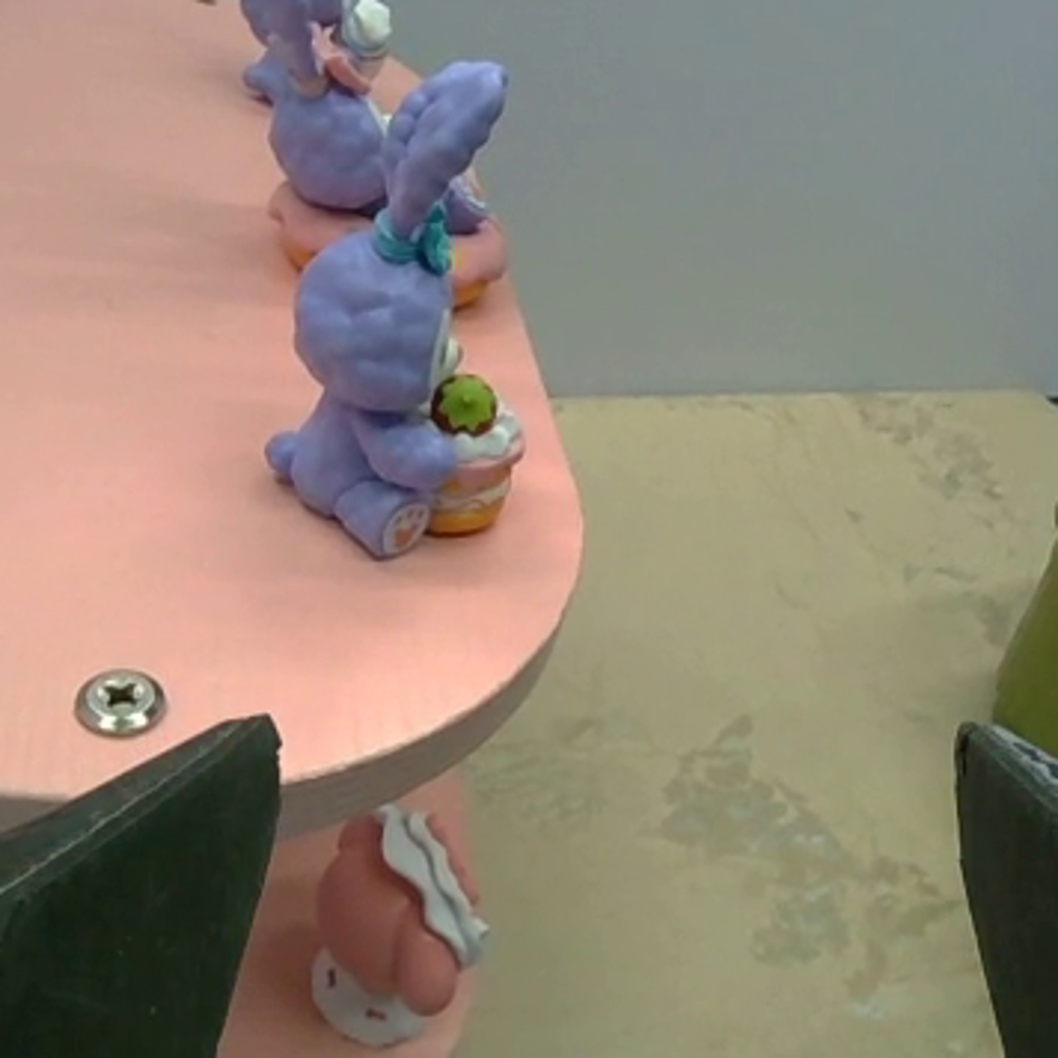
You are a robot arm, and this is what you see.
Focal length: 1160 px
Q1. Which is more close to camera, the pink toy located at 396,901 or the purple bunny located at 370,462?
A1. purple bunny

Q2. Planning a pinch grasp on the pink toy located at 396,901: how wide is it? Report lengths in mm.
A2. 45

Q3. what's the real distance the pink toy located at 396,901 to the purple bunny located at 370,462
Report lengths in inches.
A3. 5

